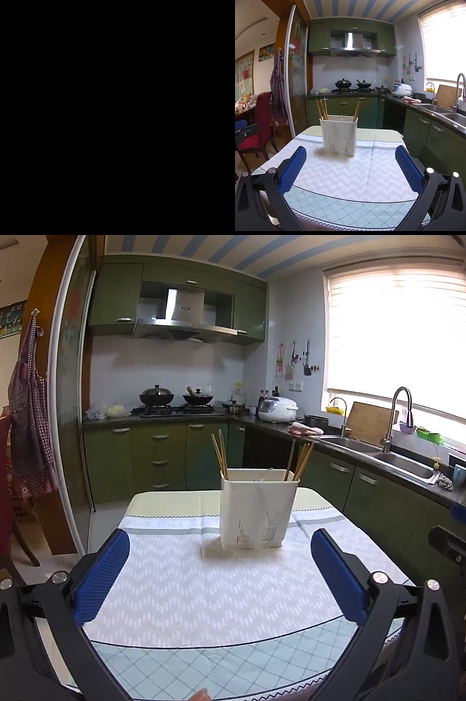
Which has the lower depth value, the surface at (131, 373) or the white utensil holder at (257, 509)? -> the white utensil holder at (257, 509)
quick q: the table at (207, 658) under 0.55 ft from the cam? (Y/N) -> N
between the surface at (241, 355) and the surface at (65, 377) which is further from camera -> the surface at (241, 355)
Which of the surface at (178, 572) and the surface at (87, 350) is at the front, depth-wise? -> the surface at (178, 572)
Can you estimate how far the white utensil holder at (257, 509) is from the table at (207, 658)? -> 0.9 ft
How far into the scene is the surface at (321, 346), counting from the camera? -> 5.3 ft
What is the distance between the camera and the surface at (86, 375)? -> 5.2 ft
